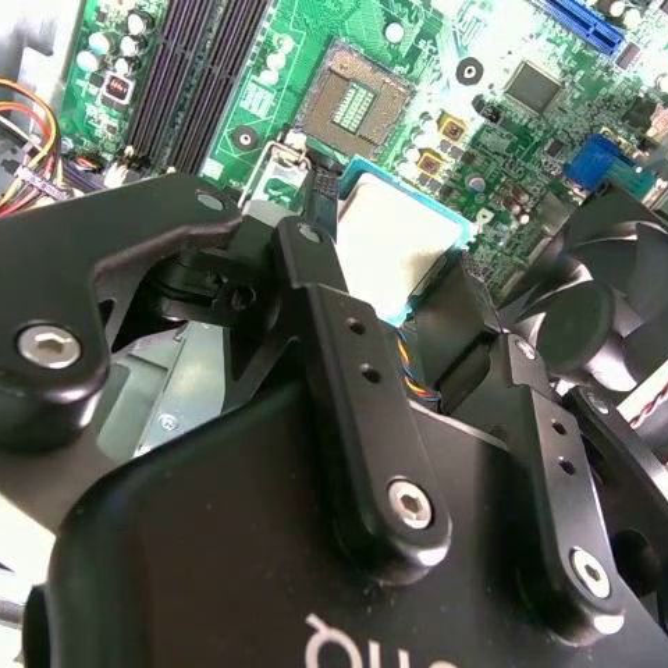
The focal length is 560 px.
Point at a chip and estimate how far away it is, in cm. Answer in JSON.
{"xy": [535, 89], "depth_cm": 24.4}
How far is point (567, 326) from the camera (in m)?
0.20
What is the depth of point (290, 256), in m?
0.10
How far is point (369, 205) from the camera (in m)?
0.14
